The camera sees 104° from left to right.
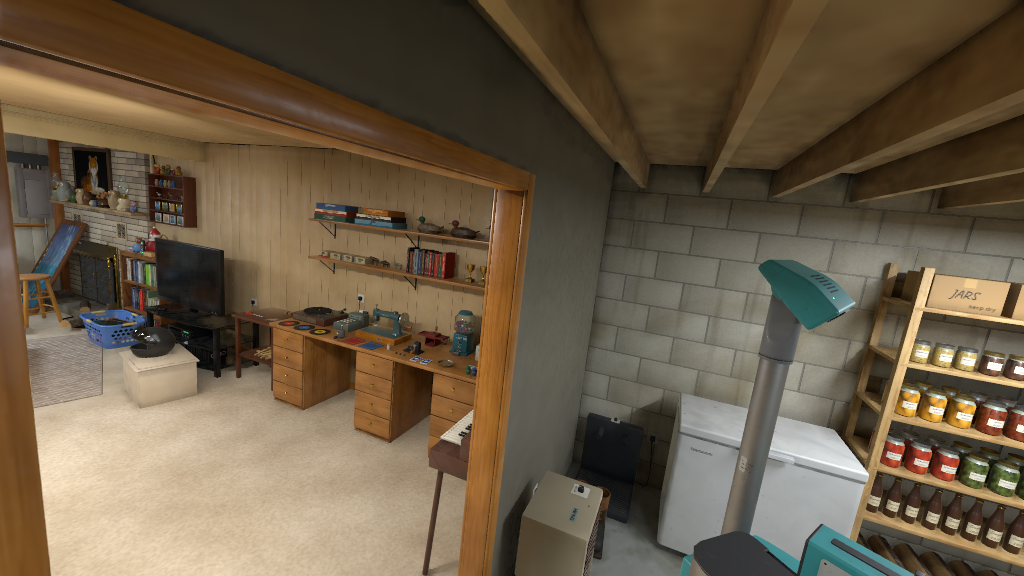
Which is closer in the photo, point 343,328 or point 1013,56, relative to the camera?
point 1013,56

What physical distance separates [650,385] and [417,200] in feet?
8.172

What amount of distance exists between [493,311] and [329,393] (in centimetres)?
311.4

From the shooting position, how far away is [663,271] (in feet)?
9.469

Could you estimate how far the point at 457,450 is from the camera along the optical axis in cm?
204.5

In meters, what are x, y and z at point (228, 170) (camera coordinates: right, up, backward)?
(-3.188, 1.321, -4.532)

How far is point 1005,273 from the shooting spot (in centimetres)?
220.7

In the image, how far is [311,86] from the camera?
0.573 m

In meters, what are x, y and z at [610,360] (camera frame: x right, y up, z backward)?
(0.761, -0.560, -3.112)

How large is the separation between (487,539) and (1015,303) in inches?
107.63

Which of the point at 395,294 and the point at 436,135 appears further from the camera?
the point at 395,294

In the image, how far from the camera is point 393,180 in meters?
3.688

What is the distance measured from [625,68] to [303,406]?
147.72 inches

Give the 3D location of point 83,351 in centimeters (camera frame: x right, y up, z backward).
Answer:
(-466.3, -69.1, -438.6)

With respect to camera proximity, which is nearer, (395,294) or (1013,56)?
(1013,56)

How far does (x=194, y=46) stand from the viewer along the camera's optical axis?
43.6cm

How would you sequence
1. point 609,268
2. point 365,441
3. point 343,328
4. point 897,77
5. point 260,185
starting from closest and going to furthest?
point 897,77, point 609,268, point 365,441, point 343,328, point 260,185

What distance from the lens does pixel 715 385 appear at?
2.843 meters

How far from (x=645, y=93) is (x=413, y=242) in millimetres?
2671

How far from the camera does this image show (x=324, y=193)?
4.026 metres

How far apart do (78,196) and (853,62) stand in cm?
796.8

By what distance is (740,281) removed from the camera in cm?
270.6

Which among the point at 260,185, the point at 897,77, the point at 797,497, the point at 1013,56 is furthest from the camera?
the point at 260,185
